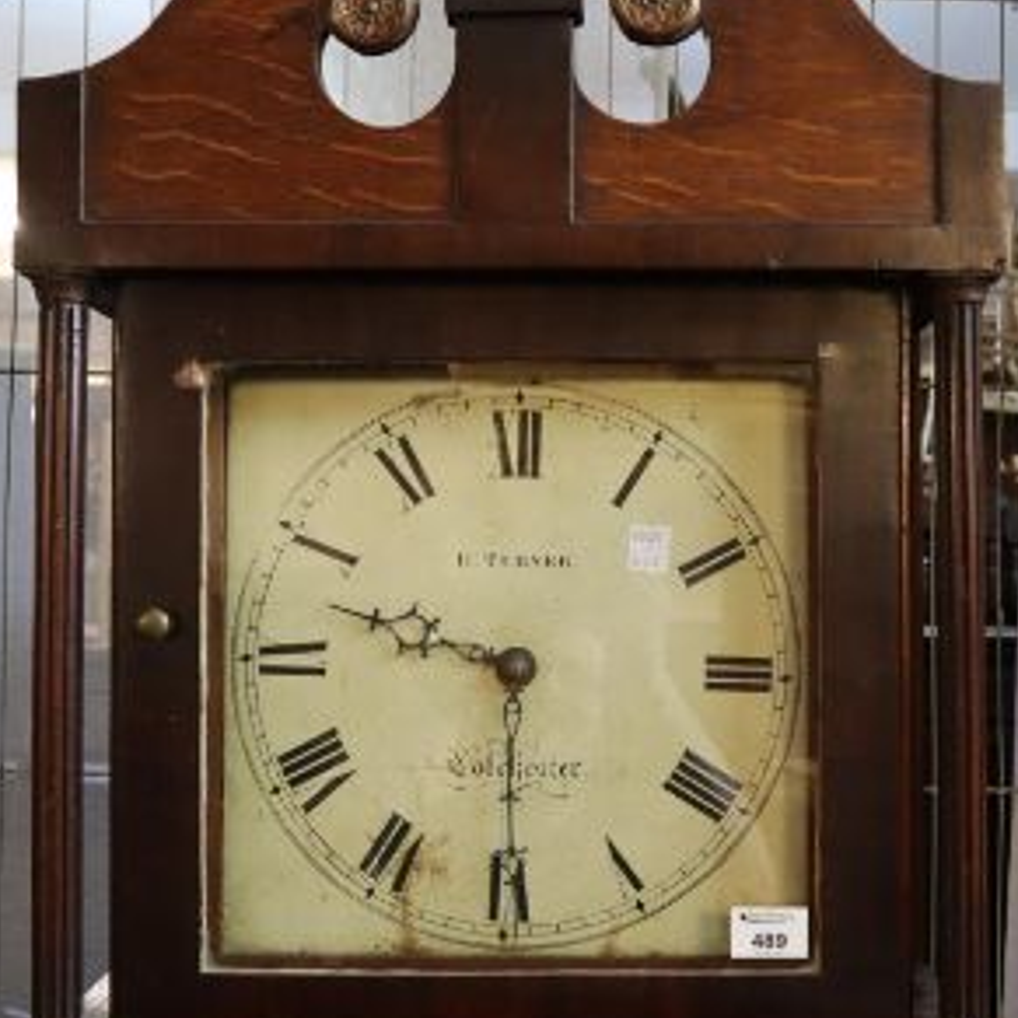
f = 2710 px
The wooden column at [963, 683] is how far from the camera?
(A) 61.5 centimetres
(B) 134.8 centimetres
B
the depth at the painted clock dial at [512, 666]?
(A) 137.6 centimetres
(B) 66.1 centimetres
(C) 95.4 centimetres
A
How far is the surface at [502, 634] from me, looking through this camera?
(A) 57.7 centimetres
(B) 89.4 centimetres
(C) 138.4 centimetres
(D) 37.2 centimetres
C
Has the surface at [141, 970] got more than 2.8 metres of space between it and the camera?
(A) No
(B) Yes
A
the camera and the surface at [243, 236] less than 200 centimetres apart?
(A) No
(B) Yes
B
